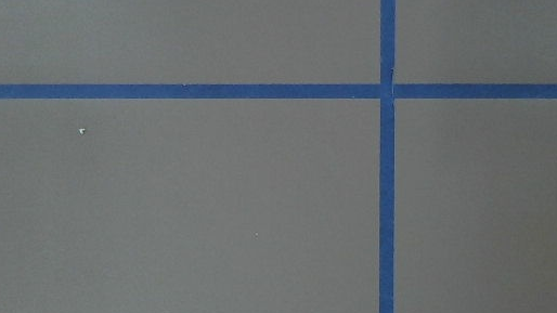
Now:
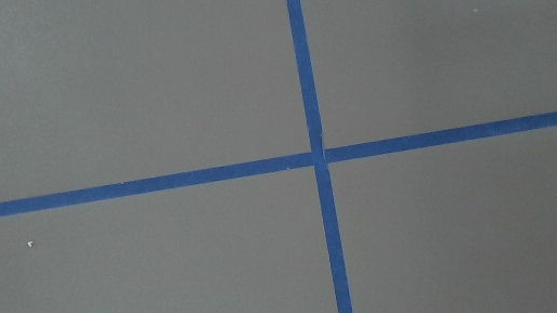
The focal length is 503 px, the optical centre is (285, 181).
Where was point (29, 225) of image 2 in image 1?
[83, 112]
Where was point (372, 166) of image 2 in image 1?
[439, 108]
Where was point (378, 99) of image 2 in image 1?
[457, 41]
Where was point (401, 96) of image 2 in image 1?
[480, 43]
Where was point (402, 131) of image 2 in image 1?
[475, 78]
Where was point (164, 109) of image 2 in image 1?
[238, 17]
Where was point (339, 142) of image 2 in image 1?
[410, 79]
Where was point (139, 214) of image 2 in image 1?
[195, 119]
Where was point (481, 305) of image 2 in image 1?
[523, 266]
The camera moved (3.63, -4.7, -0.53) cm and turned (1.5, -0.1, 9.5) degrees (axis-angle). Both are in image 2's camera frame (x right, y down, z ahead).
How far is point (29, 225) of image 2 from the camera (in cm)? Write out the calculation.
In image 1: (83, 112)
Lens distortion: small
Without the rotation = (83, 112) rotated by (-1.5, 0.1, -9.5) degrees = (77, 159)
Shift in y = 159 − 225 = -66 px
Pixels from centre = 159 − 181 = -22 px
Depth = (focal length × move down − pixels from centre × move ahead) / shift = (503 × (-4.7) − (-22) × (-0.53)) / (-66) = (-2364.1 − 11.66) / (-66) = -2375.76 / (-66) = 36.0 cm
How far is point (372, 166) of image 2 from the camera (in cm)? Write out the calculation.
In image 1: (439, 108)
Lens distortion: small
Without the rotation = (439, 108) rotated by (-1.5, 0.1, -9.5) degrees = (426, 97)
Shift in y = 97 − 166 = -69 px
Pixels from centre = 97 − 181 = -84 px
Depth = (focal length × move down − pixels from centre × move ahead) / shift = (503 × (-4.7) − (-84) × (-0.53)) / (-69) = (-2364.1 − 44.52) / (-69) = -2408.62 / (-69) = 34.9 cm
